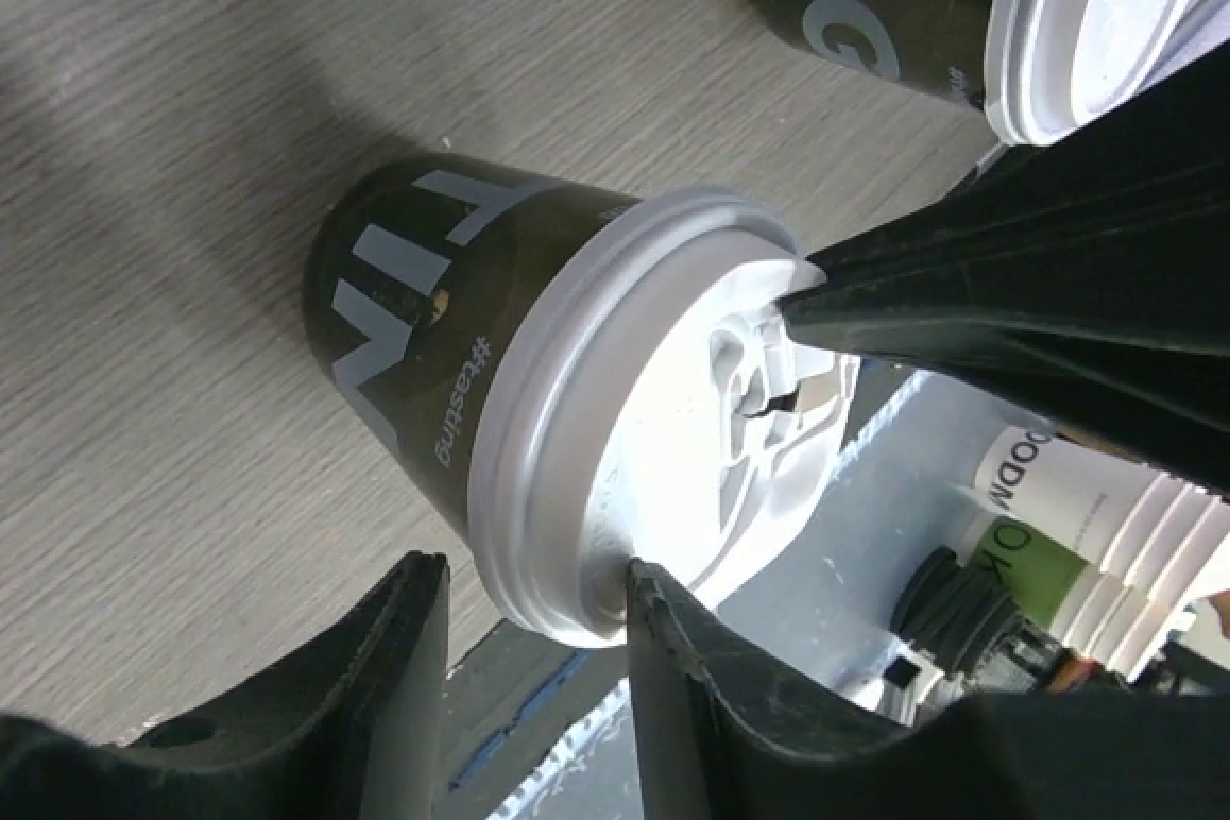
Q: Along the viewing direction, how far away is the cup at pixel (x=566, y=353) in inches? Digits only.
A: 4.9
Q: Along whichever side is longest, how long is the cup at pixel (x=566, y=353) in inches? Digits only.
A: 4.5
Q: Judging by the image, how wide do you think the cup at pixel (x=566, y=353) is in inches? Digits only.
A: 3.1
